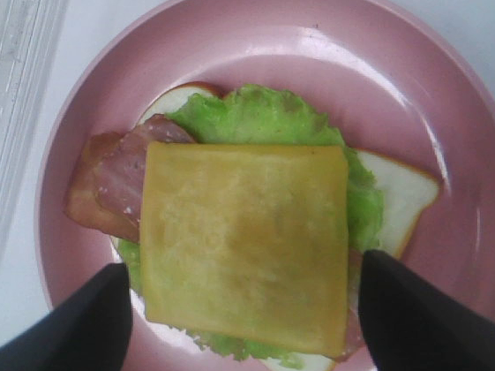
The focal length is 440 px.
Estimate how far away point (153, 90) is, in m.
0.215
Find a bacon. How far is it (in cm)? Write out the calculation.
Position in the image: (104, 198)
Opposite edges: (92, 227), (156, 114)
Apparent span = sqrt((156 - 92)**2 + (227 - 114)**2) = 130 px
Actual span ~ 5.9 cm
Depth = focal length * actual span / apparent span = 440 * 5.9 / 130 = 20.0 cm
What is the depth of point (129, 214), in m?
0.194
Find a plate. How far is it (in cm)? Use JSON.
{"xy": [323, 40], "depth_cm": 19.5}
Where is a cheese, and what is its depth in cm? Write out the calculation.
Position in the image: (245, 231)
Opposite edges: (141, 247), (347, 252)
Apparent span = sqrt((347 - 141)**2 + (252 - 247)**2) = 206 px
Actual span ~ 8.0 cm
Depth = focal length * actual span / apparent span = 440 * 8.0 / 206 = 17.1 cm
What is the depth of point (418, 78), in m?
0.180
